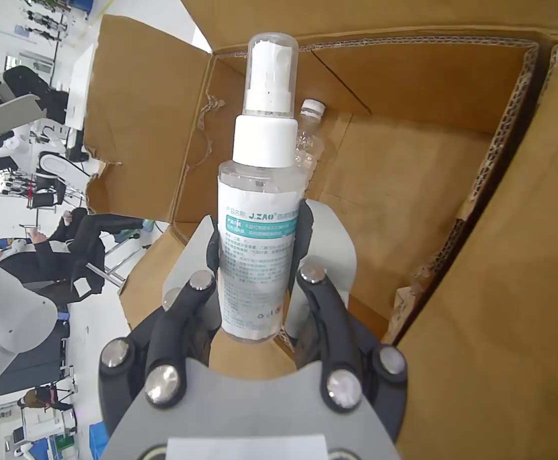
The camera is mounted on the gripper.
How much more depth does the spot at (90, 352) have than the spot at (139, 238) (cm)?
116.2 centimetres
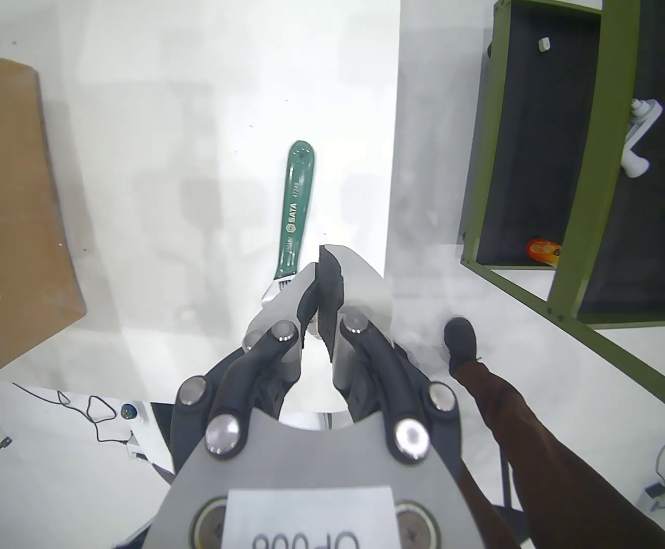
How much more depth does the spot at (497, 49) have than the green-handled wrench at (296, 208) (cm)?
34.1 centimetres
